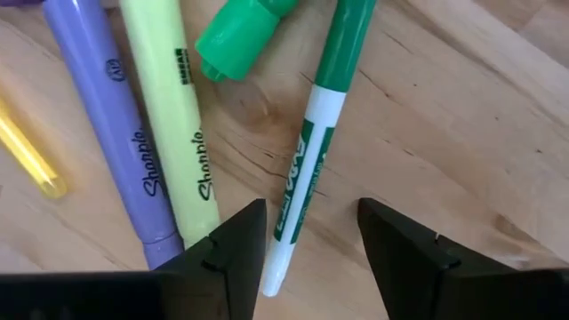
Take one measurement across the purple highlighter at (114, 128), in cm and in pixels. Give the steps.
True size ≈ 1.5 cm
Opposite edges: (96, 136), (139, 118)
Size in pixels = sqrt((139 - 96)^2 + (136 - 118)^2) = 47 px
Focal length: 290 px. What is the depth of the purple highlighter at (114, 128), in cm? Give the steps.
Distance from the camera = focal length * true size / size in pixels = 290 * 1.5 / 47 = 9.3 cm
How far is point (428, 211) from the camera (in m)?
0.098
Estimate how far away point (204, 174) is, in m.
0.097
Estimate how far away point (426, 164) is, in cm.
9.3
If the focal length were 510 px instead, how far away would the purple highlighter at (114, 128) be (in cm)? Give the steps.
Distance from the camera = focal length * true size / size in pixels = 510 * 1.5 / 47 = 16.3 cm
